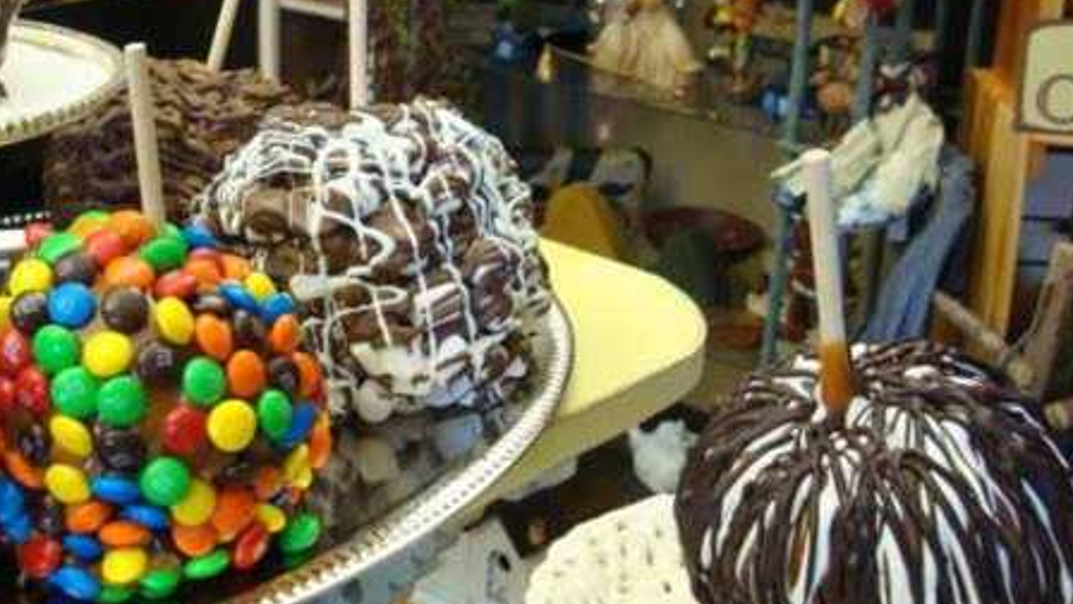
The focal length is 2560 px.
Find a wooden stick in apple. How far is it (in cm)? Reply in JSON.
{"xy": [827, 284], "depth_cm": 69.1}
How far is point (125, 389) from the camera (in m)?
0.731
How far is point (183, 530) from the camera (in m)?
0.742
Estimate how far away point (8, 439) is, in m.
0.745
